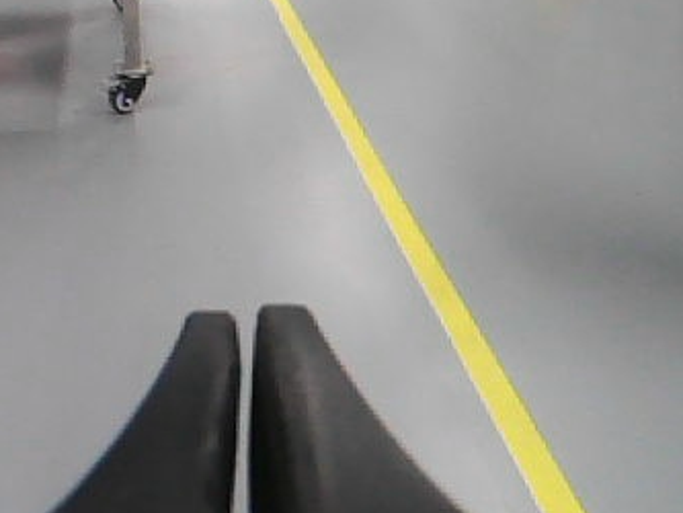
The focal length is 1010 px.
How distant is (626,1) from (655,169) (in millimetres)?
1137

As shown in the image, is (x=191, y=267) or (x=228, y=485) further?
(x=191, y=267)

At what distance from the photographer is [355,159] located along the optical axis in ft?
7.226

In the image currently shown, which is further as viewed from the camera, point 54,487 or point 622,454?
point 622,454

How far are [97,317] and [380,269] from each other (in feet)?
1.678

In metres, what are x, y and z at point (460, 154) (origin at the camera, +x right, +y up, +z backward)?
(0.263, 0.225, -2.252)

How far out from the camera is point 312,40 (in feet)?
9.130

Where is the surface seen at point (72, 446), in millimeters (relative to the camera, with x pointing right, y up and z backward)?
(-376, -264, -1438)

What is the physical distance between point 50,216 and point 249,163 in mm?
453

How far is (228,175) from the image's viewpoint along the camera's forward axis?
6.904 feet

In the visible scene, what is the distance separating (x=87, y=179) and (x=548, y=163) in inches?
39.20

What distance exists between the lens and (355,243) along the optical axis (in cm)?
192.3

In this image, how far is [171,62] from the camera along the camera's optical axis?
8.524ft

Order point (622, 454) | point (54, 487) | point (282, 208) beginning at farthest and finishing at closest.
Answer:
point (282, 208) > point (622, 454) > point (54, 487)

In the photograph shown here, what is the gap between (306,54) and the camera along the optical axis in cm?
269.2

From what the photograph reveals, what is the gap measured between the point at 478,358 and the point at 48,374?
67.6 cm

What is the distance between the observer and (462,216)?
202.9 centimetres

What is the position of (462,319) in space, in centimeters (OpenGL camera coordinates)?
(20.2, -10.2, -175.3)

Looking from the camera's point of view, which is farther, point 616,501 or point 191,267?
point 191,267

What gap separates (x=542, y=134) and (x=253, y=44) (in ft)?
2.769

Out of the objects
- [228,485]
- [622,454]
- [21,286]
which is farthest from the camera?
[21,286]

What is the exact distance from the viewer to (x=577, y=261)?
6.320 ft

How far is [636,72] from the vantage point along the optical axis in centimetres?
269.8
